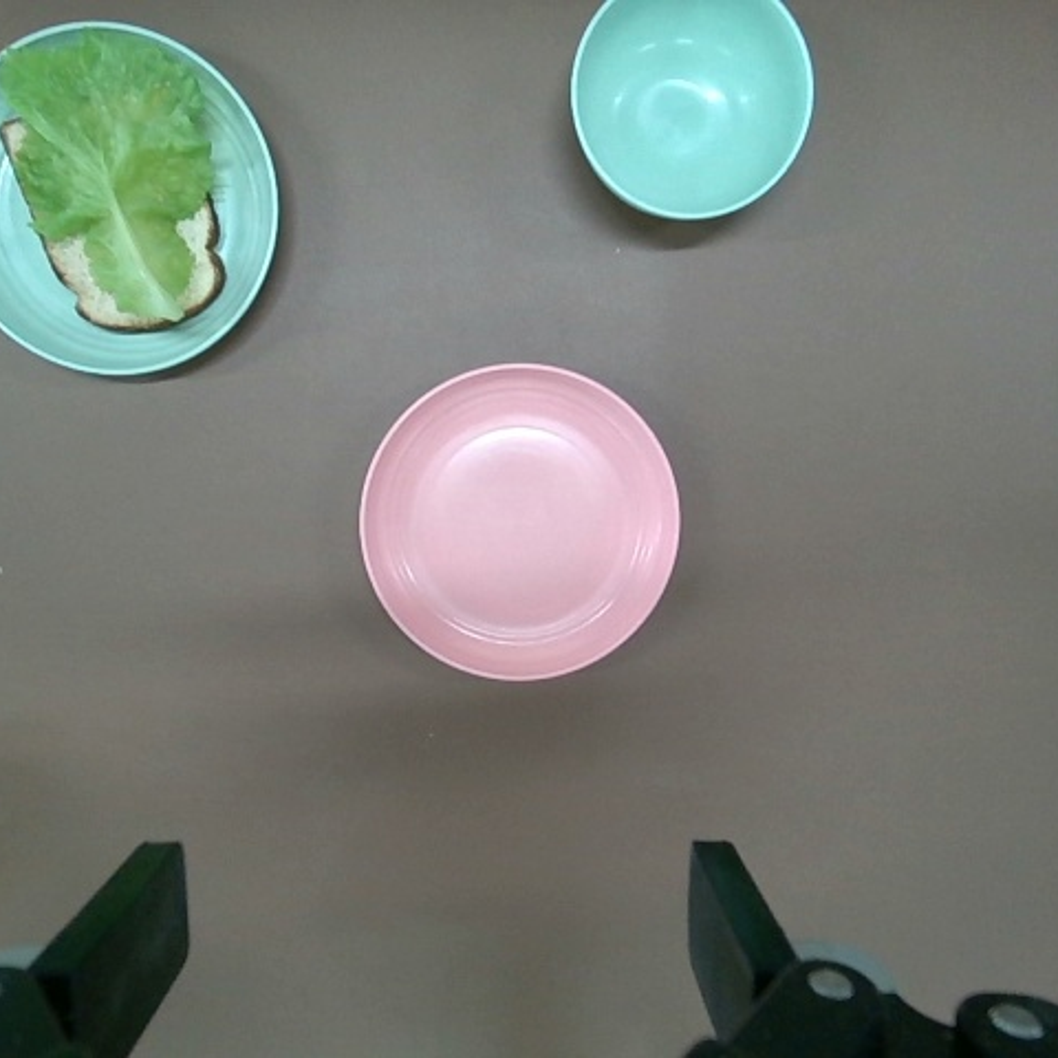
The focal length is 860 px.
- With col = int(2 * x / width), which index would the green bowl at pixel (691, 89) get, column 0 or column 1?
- Column 1
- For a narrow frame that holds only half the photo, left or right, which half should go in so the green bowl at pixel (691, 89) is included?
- Right
